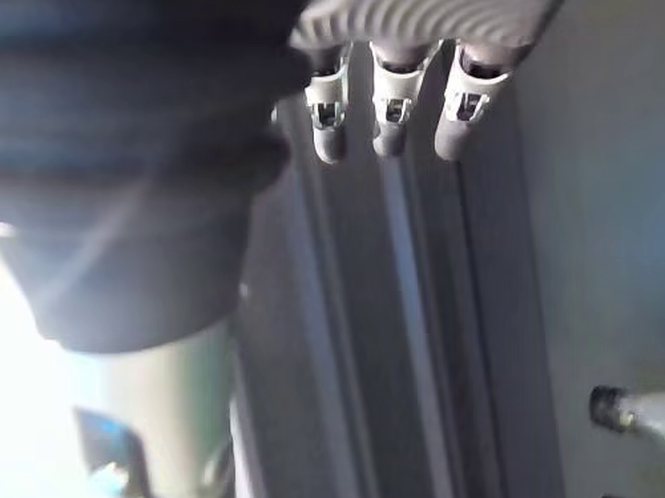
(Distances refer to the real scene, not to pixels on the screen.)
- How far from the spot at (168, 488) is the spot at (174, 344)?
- Between the spot at (174, 344) and the spot at (168, 488), the distance is 1.2 in.
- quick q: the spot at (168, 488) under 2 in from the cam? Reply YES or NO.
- NO
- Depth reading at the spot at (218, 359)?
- Judging by eye, the spot at (218, 359) is 3.0 in from the camera.
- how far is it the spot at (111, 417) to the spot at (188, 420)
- The segment joining the spot at (111, 417) and the spot at (188, 420) has a length of 0.5 in.
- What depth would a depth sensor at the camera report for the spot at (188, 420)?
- The spot at (188, 420) lies at roughly 2.9 in from the camera.
